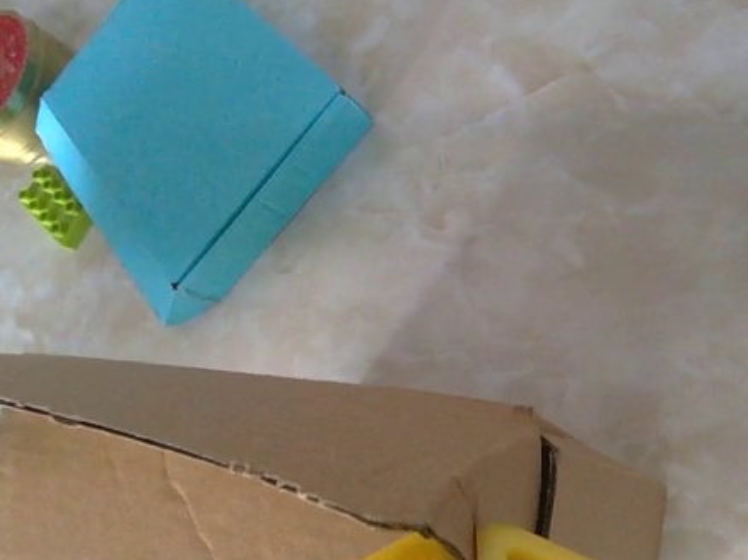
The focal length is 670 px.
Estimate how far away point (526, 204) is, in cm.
30.0
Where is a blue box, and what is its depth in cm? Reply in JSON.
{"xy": [192, 176], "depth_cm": 34.8}
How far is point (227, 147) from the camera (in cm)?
34.3
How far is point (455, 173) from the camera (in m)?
0.32
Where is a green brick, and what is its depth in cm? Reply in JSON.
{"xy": [55, 210], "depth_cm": 41.9}
